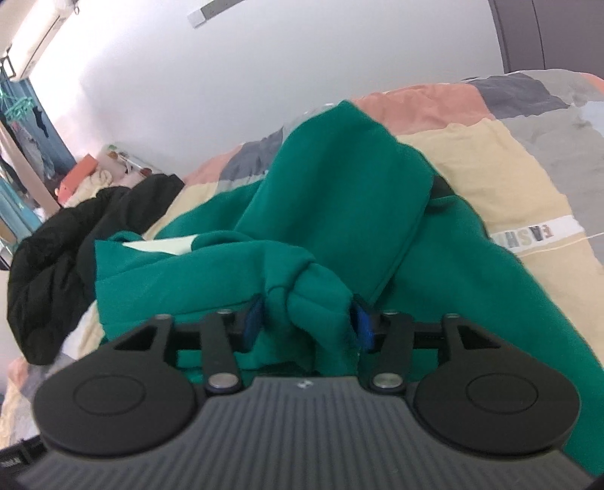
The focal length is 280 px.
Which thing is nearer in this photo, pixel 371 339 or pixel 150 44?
pixel 371 339

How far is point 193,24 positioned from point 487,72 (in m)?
1.54

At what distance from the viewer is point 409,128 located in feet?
1.26

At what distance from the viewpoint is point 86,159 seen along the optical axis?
142.7 cm

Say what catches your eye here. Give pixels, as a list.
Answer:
- black padded jacket (56, 264)
- green garment (310, 293)

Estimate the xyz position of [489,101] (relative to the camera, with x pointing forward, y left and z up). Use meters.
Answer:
(0.340, -0.292, 0.221)

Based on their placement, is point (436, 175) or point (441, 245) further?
point (436, 175)

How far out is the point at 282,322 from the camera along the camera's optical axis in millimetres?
130

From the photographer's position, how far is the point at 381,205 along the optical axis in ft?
0.78

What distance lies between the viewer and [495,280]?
162 mm

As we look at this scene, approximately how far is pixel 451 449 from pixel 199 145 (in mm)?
1685

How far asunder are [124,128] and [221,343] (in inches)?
74.35

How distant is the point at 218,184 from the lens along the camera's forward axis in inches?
19.29

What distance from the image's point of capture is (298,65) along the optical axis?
1170 millimetres

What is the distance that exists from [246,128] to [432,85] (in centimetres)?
118.0

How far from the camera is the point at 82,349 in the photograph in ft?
0.99

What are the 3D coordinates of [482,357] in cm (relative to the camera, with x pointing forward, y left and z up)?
(5.9, -4.6, -3.2)

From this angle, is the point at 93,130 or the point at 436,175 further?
the point at 93,130
